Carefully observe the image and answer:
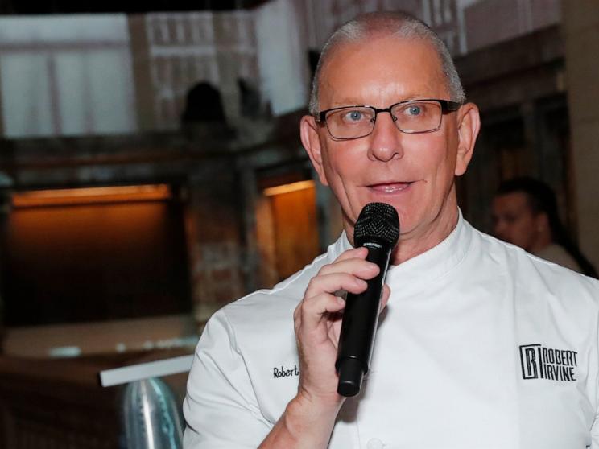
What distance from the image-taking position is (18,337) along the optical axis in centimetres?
832

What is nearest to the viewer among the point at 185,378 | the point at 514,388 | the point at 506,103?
the point at 514,388

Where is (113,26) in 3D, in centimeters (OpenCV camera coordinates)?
(-149, -159, 847)

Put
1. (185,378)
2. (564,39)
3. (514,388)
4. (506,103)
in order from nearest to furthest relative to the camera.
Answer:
(514,388), (185,378), (564,39), (506,103)

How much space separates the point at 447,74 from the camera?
1.12m

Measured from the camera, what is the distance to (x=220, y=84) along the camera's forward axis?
846 centimetres

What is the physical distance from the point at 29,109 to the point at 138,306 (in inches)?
71.4

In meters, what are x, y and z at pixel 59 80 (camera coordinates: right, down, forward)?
(-1.93, -1.16, 8.43)

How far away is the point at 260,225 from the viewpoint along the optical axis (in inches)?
326

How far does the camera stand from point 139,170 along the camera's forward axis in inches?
336

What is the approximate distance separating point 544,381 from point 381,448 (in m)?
0.18

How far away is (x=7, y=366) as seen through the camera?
5095 millimetres

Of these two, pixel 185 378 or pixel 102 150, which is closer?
pixel 185 378

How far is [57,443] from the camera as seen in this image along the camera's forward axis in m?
4.15

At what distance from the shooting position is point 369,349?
87 cm

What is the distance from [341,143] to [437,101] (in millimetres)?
108

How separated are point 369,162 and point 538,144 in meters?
4.45

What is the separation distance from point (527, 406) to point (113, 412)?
2.65m

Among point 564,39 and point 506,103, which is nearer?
point 564,39

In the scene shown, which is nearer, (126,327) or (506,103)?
(506,103)

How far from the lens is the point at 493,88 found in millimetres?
5641

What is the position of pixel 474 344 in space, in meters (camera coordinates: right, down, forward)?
(0.18, 0.13, 1.12)

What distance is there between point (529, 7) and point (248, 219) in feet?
11.8
